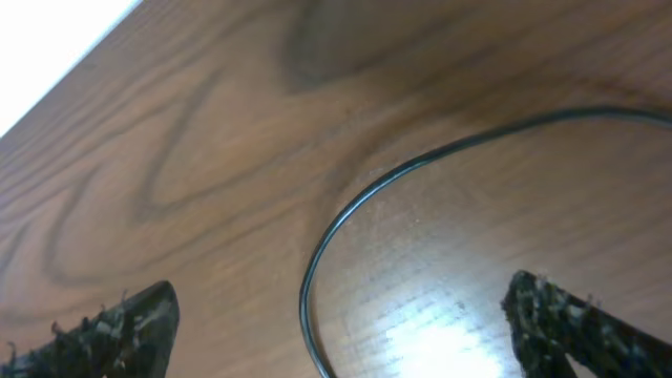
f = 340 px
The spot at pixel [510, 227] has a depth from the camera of 0.167 m.
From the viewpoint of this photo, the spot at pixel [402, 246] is 0.182 m away.
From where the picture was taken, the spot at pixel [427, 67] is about 0.166 m away.
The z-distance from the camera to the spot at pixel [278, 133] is 0.192 m.
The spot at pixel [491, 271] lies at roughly 0.172 m from the camera.
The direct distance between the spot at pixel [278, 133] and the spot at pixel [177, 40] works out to 0.083 m.
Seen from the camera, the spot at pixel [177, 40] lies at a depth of 0.199 m.
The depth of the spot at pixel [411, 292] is 0.185 m.
